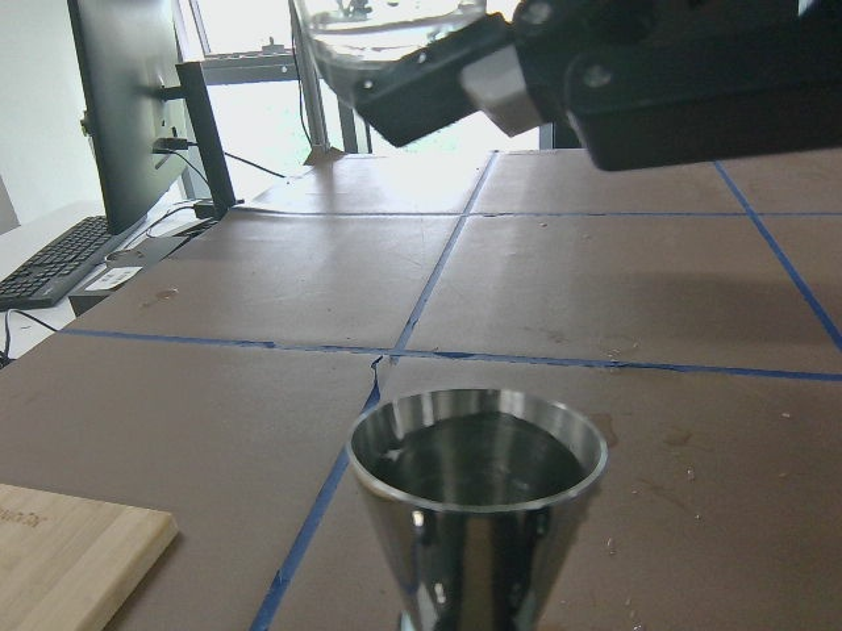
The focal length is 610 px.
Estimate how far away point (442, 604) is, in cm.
13.7
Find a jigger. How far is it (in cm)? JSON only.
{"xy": [478, 479], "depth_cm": 16.3}
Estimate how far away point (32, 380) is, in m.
0.601
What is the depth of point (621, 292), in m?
0.667
